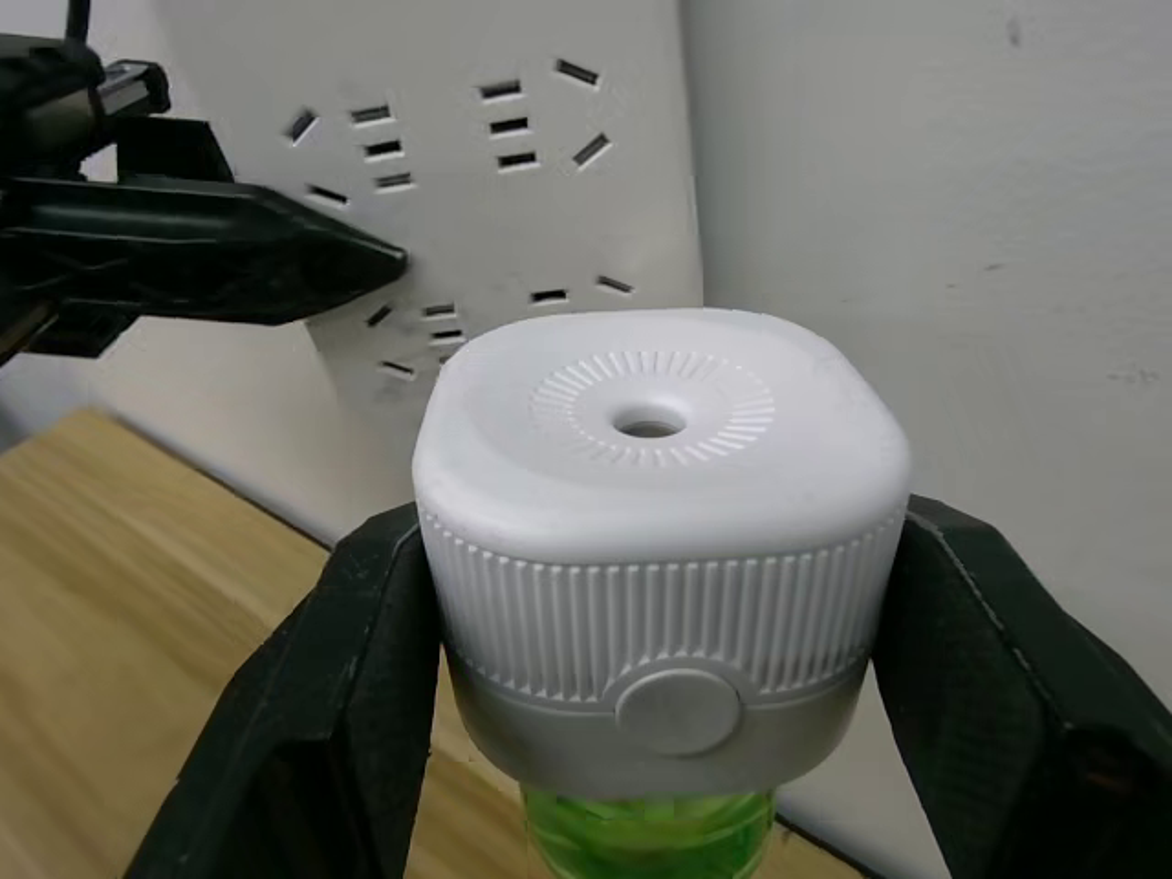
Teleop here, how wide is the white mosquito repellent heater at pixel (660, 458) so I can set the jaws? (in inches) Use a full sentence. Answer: The white mosquito repellent heater at pixel (660, 458) measures 2.0 in across.
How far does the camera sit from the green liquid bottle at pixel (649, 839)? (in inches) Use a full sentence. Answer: In this image, the depth of the green liquid bottle at pixel (649, 839) is roughly 3.5 in.
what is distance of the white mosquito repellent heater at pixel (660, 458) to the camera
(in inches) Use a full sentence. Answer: The camera's distance to the white mosquito repellent heater at pixel (660, 458) comes out to 3.0 in.
